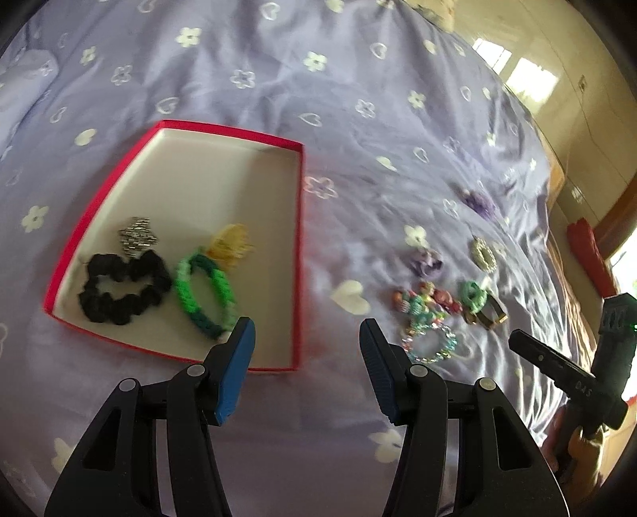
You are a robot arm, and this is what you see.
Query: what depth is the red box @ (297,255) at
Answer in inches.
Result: 8.5 in
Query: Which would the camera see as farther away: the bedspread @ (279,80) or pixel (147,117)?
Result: the bedspread @ (279,80)
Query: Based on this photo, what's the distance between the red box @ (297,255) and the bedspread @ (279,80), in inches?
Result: 14.0 in
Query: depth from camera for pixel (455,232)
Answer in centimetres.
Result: 33.7 cm
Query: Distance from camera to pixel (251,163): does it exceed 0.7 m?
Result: nope
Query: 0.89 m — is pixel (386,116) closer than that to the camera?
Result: yep
